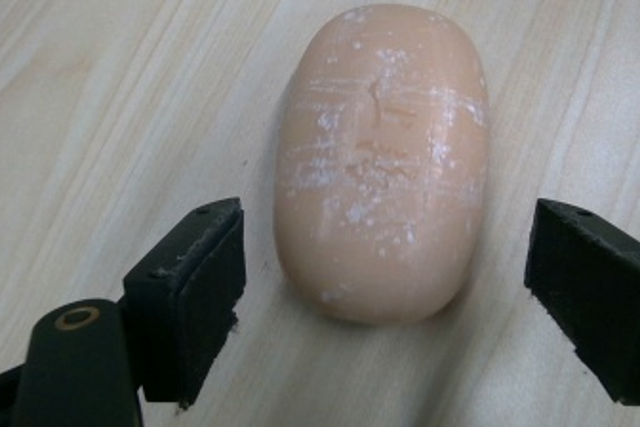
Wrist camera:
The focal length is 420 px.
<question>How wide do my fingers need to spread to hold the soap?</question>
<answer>2.2 in.</answer>
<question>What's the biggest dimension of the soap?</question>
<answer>3.5 in.</answer>
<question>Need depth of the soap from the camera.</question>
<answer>4.1 in.</answer>
